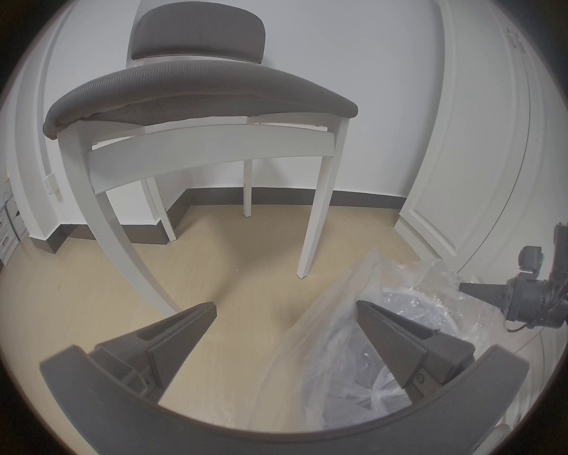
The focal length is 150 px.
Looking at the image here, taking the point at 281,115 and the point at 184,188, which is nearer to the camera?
the point at 281,115

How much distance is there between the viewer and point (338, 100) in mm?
151

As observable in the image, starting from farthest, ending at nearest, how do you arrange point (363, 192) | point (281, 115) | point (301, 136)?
point (363, 192), point (281, 115), point (301, 136)

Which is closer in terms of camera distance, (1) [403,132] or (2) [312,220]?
(2) [312,220]

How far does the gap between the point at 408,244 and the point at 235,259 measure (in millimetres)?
787

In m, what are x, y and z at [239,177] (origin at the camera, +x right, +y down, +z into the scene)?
(-0.201, -0.231, 0.673)

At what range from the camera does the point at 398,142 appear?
63.4cm

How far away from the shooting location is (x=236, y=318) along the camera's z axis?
0.334 m

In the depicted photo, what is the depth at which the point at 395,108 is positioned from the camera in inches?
20.55

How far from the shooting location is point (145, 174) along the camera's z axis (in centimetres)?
10.3

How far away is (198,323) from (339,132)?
28.5 centimetres

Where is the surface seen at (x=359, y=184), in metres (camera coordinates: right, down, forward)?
(0.419, -0.237, 0.775)

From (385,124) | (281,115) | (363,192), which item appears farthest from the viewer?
(363,192)

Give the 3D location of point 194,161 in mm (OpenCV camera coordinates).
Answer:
(-84, -63, 126)

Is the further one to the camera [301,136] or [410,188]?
[410,188]

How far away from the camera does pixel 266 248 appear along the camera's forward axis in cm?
53.5

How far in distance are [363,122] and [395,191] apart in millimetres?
506

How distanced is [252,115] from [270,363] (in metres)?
0.607

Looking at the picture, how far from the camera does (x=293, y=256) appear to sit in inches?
20.43

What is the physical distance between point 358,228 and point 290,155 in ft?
2.036

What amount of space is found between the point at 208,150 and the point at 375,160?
84.5cm

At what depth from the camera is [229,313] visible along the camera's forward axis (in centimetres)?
34.2

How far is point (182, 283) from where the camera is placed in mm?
383
